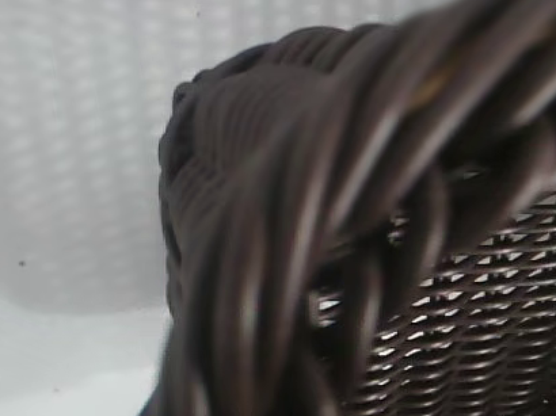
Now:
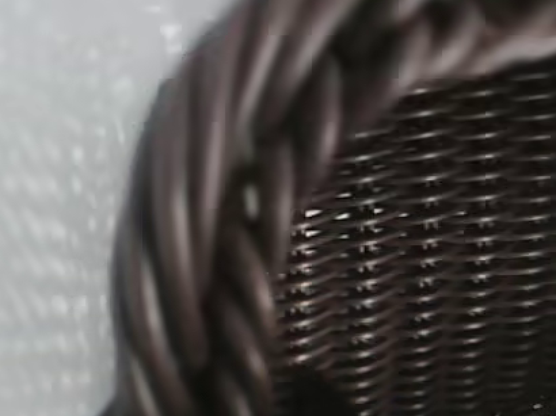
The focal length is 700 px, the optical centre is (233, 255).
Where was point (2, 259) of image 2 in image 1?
[71, 123]
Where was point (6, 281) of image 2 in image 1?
[73, 142]
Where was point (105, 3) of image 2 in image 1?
out of view
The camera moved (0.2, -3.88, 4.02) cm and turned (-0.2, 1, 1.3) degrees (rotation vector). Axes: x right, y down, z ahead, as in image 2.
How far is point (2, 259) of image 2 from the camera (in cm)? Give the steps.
In image 1: (71, 123)
Lens distortion: small
Corrected for the turn = (71, 123) rotated by (0.2, -1, -1.3) degrees = (55, 124)
Disparity in y = 124 − 259 = -135 px
Pixels from centre = 124 − 255 = -131 px
Depth = (focal length × move down − pixels from centre × move ahead) ÷ disparity = (700 × (-3.88) − (-131) × 4.02) ÷ (-135) = (-2716 − (-526.62)) ÷ (-135) = -2189.38 ÷ (-135) = 16.2 cm
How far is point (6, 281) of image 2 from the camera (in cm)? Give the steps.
In image 1: (73, 142)
Lens distortion: small
Corrected for the turn = (73, 142) rotated by (0.2, -1, -1.3) degrees = (57, 143)
Disparity in y = 143 − 281 = -138 px
Pixels from centre = 143 − 255 = -112 px
Depth = (focal length × move down − pixels from centre × move ahead) ÷ disparity = (700 × (-3.88) − (-112) × 4.02) ÷ (-138) = (-2716 − (-450.24)) ÷ (-138) = -2265.76 ÷ (-138) = 16.4 cm
